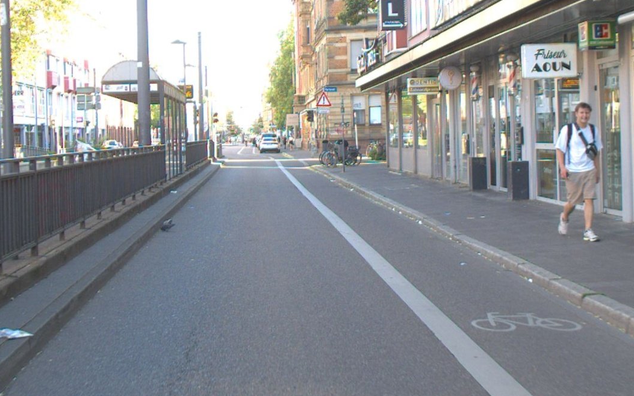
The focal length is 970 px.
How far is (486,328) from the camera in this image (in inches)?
310

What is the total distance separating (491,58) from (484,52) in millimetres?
430

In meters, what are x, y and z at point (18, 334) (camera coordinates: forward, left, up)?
(6.76, 2.08, -0.91)

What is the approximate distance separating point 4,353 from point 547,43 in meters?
14.0

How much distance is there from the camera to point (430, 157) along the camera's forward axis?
29.7 meters

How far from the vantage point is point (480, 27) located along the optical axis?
18.4 meters

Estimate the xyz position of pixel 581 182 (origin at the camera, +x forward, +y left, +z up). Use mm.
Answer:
(13201, -3535, 207)

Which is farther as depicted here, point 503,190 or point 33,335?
point 503,190

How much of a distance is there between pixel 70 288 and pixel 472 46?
42.1 feet

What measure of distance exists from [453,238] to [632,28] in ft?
12.7

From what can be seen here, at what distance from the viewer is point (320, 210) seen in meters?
20.2

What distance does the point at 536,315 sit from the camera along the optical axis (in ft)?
27.8

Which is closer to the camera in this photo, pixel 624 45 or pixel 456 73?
pixel 624 45

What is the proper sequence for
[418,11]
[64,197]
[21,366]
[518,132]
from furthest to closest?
[418,11]
[518,132]
[64,197]
[21,366]

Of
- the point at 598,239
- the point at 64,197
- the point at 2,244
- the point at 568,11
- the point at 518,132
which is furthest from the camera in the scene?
the point at 518,132

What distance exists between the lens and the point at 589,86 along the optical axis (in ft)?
52.5

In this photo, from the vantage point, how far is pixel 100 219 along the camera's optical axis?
1403 centimetres

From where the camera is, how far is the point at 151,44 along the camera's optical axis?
22659 millimetres

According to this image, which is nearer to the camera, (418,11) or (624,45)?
(624,45)

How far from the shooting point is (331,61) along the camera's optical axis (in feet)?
224

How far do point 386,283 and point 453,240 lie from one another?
14.3 ft

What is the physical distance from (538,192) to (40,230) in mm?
11834

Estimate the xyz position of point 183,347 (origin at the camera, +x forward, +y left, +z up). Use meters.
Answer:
(7.24, 0.99, -1.05)
